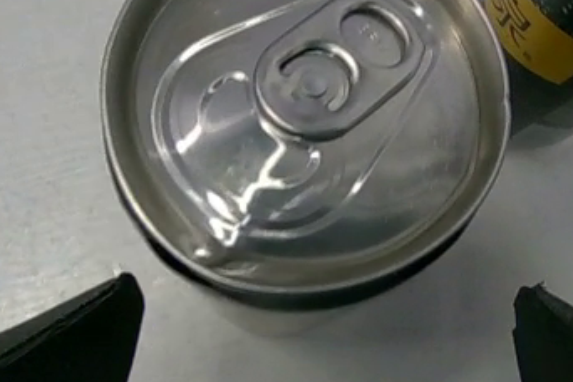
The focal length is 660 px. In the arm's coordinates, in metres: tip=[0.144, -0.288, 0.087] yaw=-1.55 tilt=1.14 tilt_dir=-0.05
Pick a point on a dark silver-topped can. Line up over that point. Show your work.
Dark silver-topped can: at (307, 111)
Going straight down, the gripper lands at: (325, 298)
Offset right in the image ≈ -0.011 m
Offset up in the image ≈ 0.015 m
Image right, in the arm's axes = (cos(yaw), sin(yaw)) = (cos(-1.55), sin(-1.55)) = (0.021, -1.000)
Image up, in the arm's axes = (-sin(yaw), cos(yaw)) = (1.000, 0.021)
Move = offset right * image right + offset up * image up = -0.011 * (0.021, -1.000) + 0.015 * (1.000, 0.021) = (0.015, 0.011) m
Goal = tip + move = (0.144, -0.288) + (0.015, 0.011) = (0.159, -0.277) m
Distance to move = sqrt(0.015^2 + 0.011^2) = 0.019 m
Lined up before moving (within 0.02 m)? 0.019 < 0.02, so yes
